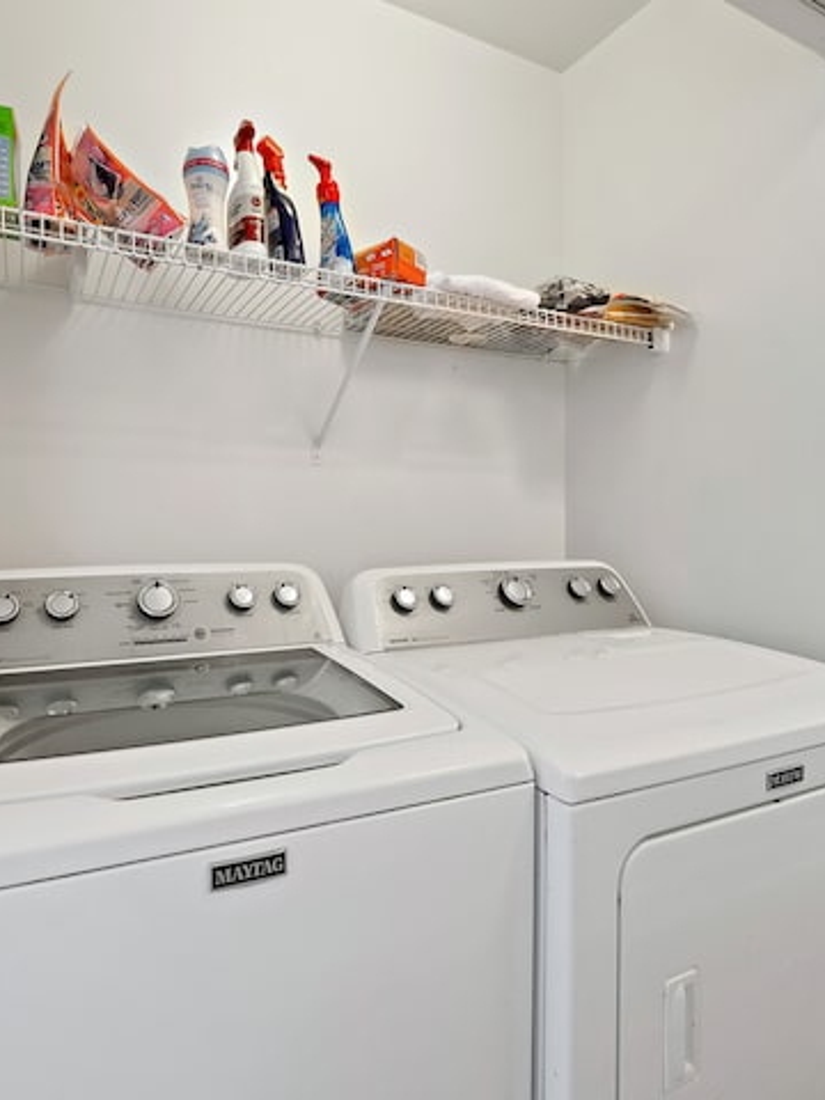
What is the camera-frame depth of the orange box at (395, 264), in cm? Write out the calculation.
Opposite edges: (354, 255), (426, 267)
Physical size across the view ≈ 16.7 cm
Size in the image = √((426 − 354)² + (267 − 255)²) = 73 px
Focal length ≈ 630 px
Depth = focal length × physical size ÷ size in the image = 630 × 16.7 ÷ 73 = 144.1 cm
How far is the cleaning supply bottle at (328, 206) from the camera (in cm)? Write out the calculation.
Opposite edges: (326, 158), (337, 271)
Physical size across the view ≈ 26.8 cm
Size in the image = √((337 − 326)² + (271 − 158)²) = 114 px
Depth = focal length × physical size ÷ size in the image = 630 × 26.8 ÷ 114 = 148.1 cm
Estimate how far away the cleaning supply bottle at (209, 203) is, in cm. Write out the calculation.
Opposite edges: (206, 145), (206, 247)
Physical size across the view ≈ 20.8 cm
Size in the image = 247 − 145 = 102 px
Depth = focal length × physical size ÷ size in the image = 630 × 20.8 ÷ 102 = 128.5 cm
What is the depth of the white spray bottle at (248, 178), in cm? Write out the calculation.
Opposite edges: (245, 119), (246, 252)
Physical size across the view ≈ 27.9 cm
Size in the image = √((246 − 245)² + (252 − 119)²) = 133 px
Depth = focal length × physical size ÷ size in the image = 630 × 27.9 ÷ 133 = 132.2 cm
